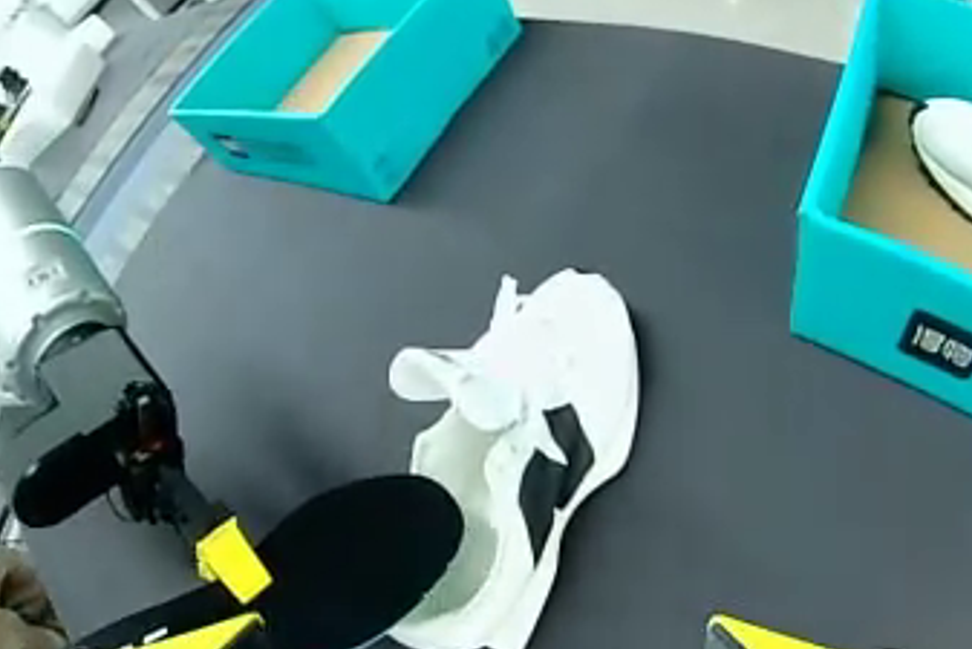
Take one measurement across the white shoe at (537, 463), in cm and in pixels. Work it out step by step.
Actual span ~ 14.8 cm
Opposite edges: (411, 465), (625, 463)
Apparent span = sqrt((625 - 411)**2 + (465 - 463)**2) = 214 px
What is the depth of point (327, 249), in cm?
63.2
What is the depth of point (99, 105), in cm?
134.6
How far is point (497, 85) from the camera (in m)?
0.632
